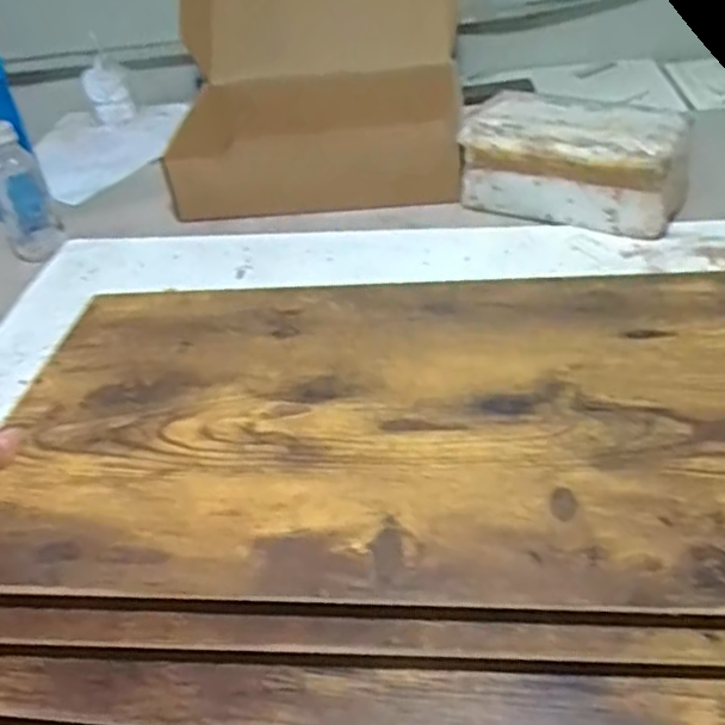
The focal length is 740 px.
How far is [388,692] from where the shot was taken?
1.081 ft

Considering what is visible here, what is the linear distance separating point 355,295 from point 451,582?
25.9 cm

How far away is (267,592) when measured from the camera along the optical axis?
13.69 inches

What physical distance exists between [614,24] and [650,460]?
3.563ft

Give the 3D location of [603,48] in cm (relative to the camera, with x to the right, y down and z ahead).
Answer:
(41.1, -53.4, 126.0)

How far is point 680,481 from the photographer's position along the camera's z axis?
37.3 centimetres

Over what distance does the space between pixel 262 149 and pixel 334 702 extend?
2.843 feet

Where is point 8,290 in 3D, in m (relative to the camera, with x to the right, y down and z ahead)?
(-0.429, -0.088, 0.900)

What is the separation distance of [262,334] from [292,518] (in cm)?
17.1

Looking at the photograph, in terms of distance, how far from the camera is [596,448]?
39.8cm

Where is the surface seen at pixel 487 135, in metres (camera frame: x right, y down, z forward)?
(0.136, -0.248, 0.807)

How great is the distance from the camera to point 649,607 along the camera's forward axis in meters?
0.32

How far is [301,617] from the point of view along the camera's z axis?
0.34 metres

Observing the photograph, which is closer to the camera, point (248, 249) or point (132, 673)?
point (132, 673)

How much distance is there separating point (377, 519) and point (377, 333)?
0.16 m

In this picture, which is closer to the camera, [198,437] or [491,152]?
[198,437]

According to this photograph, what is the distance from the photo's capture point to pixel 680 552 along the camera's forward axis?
0.34 meters

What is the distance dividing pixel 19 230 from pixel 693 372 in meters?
0.79

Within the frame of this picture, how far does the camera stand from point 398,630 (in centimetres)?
33.6

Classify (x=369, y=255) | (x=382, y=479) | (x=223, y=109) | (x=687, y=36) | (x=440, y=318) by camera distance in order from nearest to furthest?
(x=382, y=479) < (x=440, y=318) < (x=369, y=255) < (x=223, y=109) < (x=687, y=36)

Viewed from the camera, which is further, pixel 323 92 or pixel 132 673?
pixel 323 92

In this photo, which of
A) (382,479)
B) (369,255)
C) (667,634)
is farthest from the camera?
(369,255)

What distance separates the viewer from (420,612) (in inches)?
13.28
